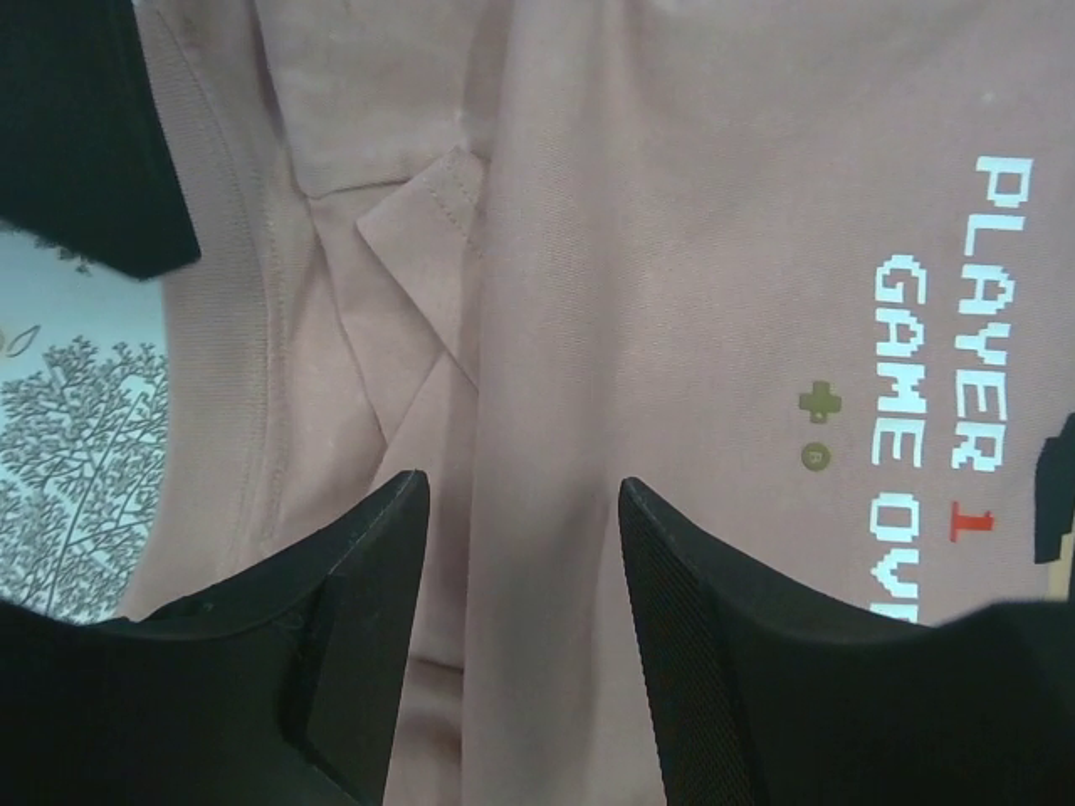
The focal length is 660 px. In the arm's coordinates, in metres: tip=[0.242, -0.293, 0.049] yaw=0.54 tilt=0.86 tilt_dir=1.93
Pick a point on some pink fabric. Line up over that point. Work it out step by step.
Pink fabric: pixel (540, 252)
Going straight down, the gripper lands at: (512, 484)
Error right in the image ≈ 0.006 m
Error up in the image ≈ 0.055 m
Image right, in the arm's axes = (cos(yaw), sin(yaw)) = (cos(0.54), sin(0.54)) = (0.858, 0.514)
Image up, in the arm's axes = (-sin(yaw), cos(yaw)) = (-0.514, 0.858)
Move = error right × image right + error up × image up = 0.006 × (0.858, 0.514) + 0.055 × (-0.514, 0.858) = (-0.023, 0.050) m
Target = tip + move = (0.242, -0.293) + (-0.023, 0.050) = (0.219, -0.243) m
Distance to move = √((-0.023)² + 0.050²) = 0.055 m
Lined up to begin with (within 0.02 m)? 0.055 ≥ 0.02, so no
